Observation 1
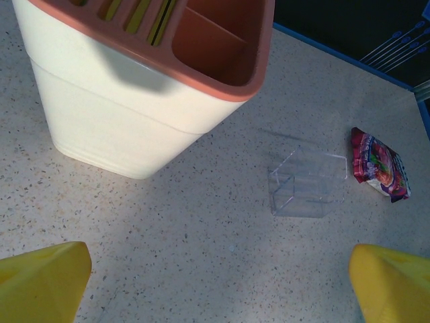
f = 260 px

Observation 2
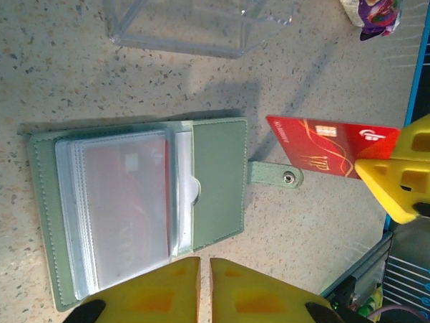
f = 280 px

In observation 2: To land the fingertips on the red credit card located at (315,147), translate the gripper 6.1 cm to the right, 1.4 cm up and 7.6 cm forward.
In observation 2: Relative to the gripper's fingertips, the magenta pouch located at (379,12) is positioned 17.0 cm to the right, 8.7 cm up and 24.6 cm forward.
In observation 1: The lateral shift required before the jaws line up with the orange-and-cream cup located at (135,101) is 4.9 cm to the left.
